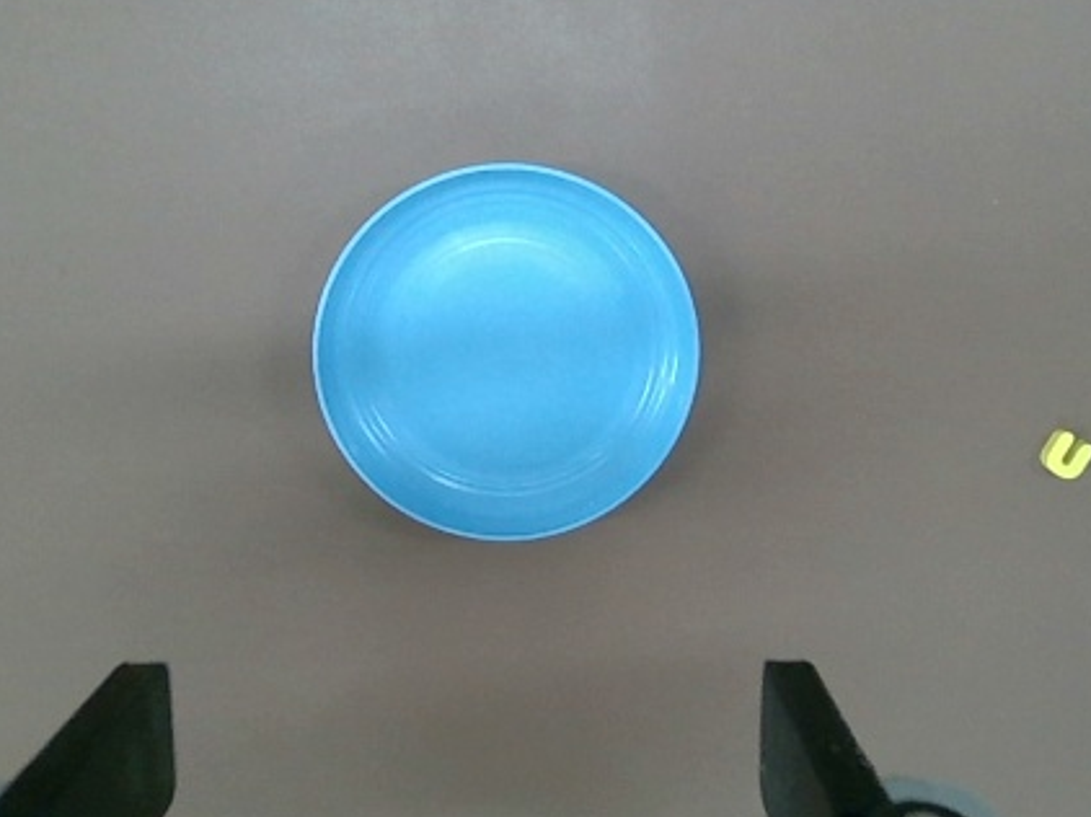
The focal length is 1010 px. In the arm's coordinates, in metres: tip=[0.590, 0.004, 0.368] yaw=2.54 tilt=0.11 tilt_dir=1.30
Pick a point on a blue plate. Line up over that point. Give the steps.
Blue plate: at (505, 334)
Going straight down, the gripper lands at: (488, 294)
Error right in the picture ≈ 0.009 m
Error up in the picture ≈ -0.022 m
Picture right, in the arm's axes = (cos(yaw), sin(yaw)) = (cos(2.54), sin(2.54)) = (-0.824, 0.566)
Picture up, in the arm's axes = (-sin(yaw), cos(yaw)) = (-0.566, -0.824)
Move = error right · picture right + error up · picture up = 0.009 · (-0.824, 0.566) + (-0.022) · (-0.566, -0.824) = (0.005, 0.023) m
New position = tip + move = (0.590, 0.004) + (0.005, 0.023) = (0.595, 0.027) m
Distance to move = √(0.005² + 0.023²) = 0.024 m
Lined up to begin with (within 0.02 m)? 0.024 ≥ 0.02, so no
